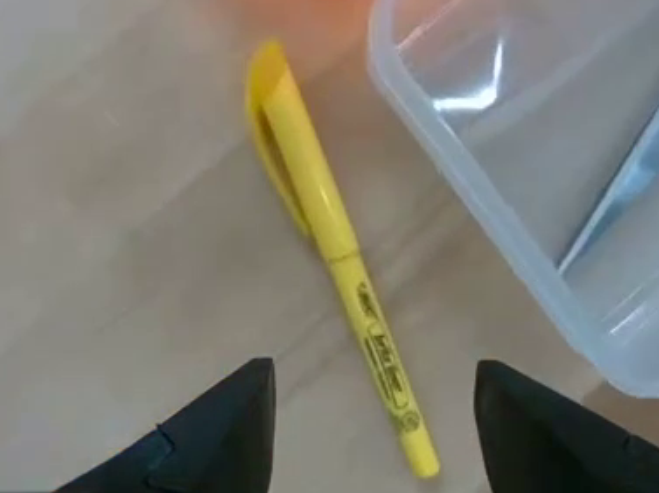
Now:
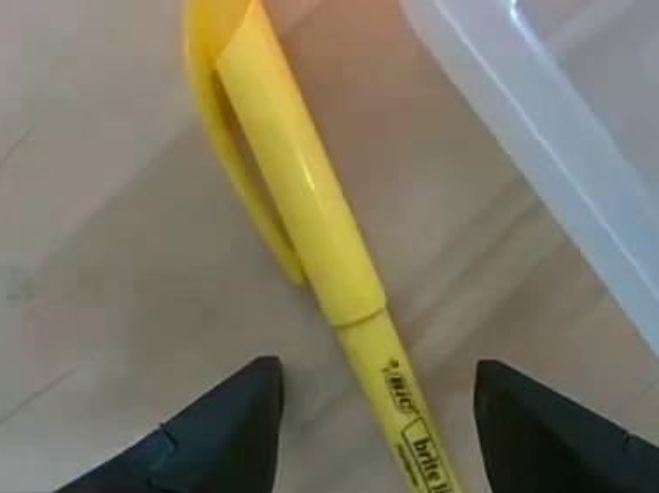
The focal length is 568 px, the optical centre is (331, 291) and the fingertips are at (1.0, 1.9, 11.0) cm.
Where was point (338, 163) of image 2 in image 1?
[332, 161]
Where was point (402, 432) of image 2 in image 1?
[368, 330]
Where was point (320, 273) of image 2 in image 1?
[318, 230]
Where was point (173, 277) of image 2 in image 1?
[229, 231]
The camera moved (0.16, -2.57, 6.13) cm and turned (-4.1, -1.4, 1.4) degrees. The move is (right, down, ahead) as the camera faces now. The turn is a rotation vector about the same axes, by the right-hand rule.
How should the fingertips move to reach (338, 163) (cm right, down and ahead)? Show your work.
Match in image 1: (332, 161)
Lens distortion: small
Corrected for the turn = (332, 161) rotated by (4.1, 1.4, -1.4) degrees = (342, 117)
Shift in y = 117 − 163 = -46 px
Pixels from centre = 117 − 291 = -174 px
Depth = (focal length × move down − pixels from centre × move ahead) / shift = (568 × (-2.57) − (-174) × 6.13) / (-46) = (-1459.76 − (-1066.62)) / (-46) = -393.14 / (-46) = 8.5 cm
Right of the camera = (x − centre x) × depth / focal length = (338 − 331) × 8.5 / 568 = 0.1 cm
Down from the camera = (y − centre y) × depth / focal length = (163 − 291) × 8.5 / 568 = -1.9 cm
Offset = (right, down, depth) − fingertips = (0.1, -1.9, 8.5) − (1.0, 1.9, 11.0) = (-0.9, -3.8, -2.5) cm
Would closing now pinch that exact spot? no
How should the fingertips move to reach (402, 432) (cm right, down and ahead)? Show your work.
Match in image 1: (368, 330)
Lens distortion: small
Corrected for the turn = (368, 330) rotated by (4.1, 1.4, -1.4) degrees = (382, 288)
Shift in y = 288 − 432 = -144 px
Pixels from centre = 288 − 291 = -3 px
Depth = (focal length × move down − pixels from centre × move ahead) / shift = (568 × (-2.57) − (-3) × 6.13) / (-144) = (-1459.76 − (-18.39)) / (-144) = -1441.37 / (-144) = 10.0 cm
Right of the camera = (x − centre x) × depth / focal length = (402 − 331) × 10.0 / 568 = 1.2 cm
Down from the camera = (y − centre y) × depth / focal length = (432 − 291) × 10.0 / 568 = 2.5 cm
Offset = (right, down, depth) − fingertips = (1.2, 2.5, 10.0) − (1.0, 1.9, 11.0) = (0.2, 0.6, -1.0) cm
Would closing now pinch that exact spot? yes
